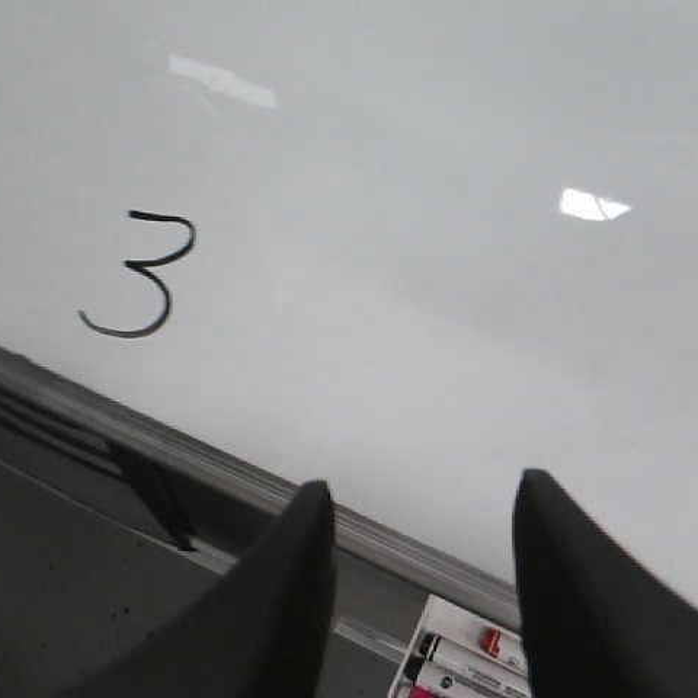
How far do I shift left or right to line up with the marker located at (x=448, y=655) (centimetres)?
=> It comes to 1.6 centimetres to the right.
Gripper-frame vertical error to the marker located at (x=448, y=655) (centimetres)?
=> Estimate: 27.3 centimetres down.
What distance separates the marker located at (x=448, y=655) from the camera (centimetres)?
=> 44.7 centimetres, roughly.
